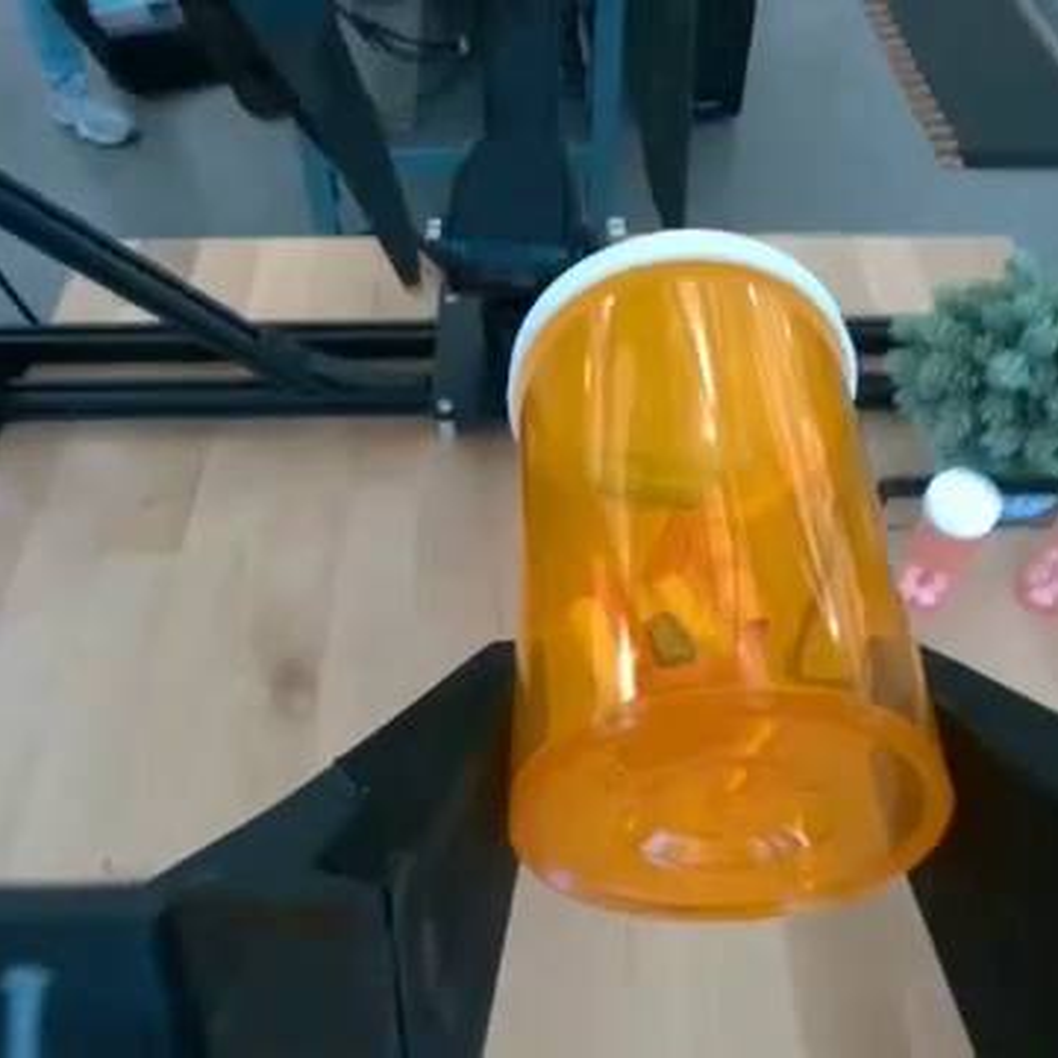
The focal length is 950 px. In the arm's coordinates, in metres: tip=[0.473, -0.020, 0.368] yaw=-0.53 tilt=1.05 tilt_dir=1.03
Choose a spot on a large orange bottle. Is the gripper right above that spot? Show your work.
Large orange bottle: at (712, 601)
Where the gripper would land: (696, 682)
Offset right in the image ≈ -0.001 m
Offset up in the image ≈ -0.005 m (measured parallel to the ground, though from here the point appears above the landing spot)
Image right, in the arm's axes = (cos(yaw), sin(yaw)) = (cos(-0.53), sin(-0.53)) = (0.863, -0.506)
Image up, in the arm's axes = (-sin(yaw), cos(yaw)) = (0.506, 0.863)
Move = offset right · image right + offset up · image up = -0.001 · (0.863, -0.506) + (-0.005) · (0.506, 0.863) = (-0.003, -0.004) m
Target = tip + move = (0.473, -0.020) + (-0.003, -0.004) = (0.470, -0.024) m
Distance to move = √((-0.003)² + (-0.004)²) = 0.005 m
Lined up (within 0.02 m)? 0.005 < 0.02, so yes
